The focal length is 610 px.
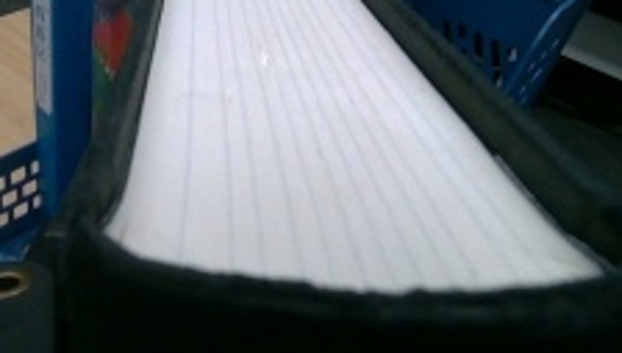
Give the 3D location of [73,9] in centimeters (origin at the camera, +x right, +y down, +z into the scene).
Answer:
(-13.6, -9.6, 32.6)

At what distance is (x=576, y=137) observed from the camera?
2062 mm

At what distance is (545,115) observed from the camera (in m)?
2.131

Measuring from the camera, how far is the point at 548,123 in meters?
2.094

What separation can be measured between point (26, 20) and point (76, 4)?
411 millimetres

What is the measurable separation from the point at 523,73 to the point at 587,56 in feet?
5.619

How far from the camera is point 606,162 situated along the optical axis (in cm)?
199.3

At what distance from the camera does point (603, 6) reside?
1.945m

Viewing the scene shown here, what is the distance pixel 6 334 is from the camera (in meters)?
0.065

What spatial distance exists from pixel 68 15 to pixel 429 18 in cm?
22.3

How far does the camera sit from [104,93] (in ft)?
0.978

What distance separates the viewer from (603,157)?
6.618 feet

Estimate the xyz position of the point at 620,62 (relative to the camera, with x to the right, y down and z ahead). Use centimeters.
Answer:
(85.2, -32.4, 183.9)

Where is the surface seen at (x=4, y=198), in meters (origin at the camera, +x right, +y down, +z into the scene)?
(-0.226, 0.018, 0.418)

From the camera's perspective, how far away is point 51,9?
0.320m
